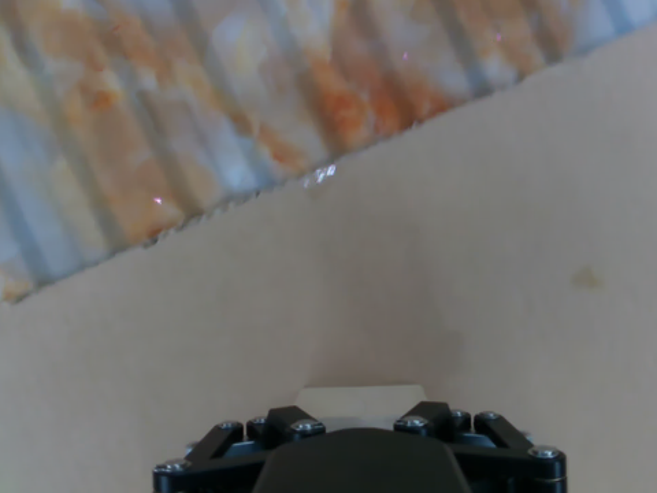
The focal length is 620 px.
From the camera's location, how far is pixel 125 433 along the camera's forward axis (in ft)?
1.011

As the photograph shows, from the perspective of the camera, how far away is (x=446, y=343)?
0.307 metres

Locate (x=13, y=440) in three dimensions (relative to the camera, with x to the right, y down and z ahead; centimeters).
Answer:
(-15.3, 9.4, 30.9)

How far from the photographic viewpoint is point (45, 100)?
12.51 inches

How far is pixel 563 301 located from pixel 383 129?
0.413 feet

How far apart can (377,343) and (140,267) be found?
0.403 ft

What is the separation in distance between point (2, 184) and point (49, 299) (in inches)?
2.45

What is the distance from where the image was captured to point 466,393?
1.003ft

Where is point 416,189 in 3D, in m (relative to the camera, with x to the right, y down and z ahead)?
(0.044, -0.029, 0.309)

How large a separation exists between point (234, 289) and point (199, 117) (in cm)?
8.9

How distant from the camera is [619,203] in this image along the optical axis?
0.306 meters

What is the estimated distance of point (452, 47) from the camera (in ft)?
1.033

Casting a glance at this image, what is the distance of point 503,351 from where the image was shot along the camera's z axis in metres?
0.306

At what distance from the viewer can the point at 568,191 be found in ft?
1.008

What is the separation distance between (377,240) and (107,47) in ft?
0.542

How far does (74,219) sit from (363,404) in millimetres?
170

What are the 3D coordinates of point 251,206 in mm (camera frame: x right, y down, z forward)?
(-38, -20, 311)

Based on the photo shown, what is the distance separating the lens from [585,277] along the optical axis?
0.306 metres
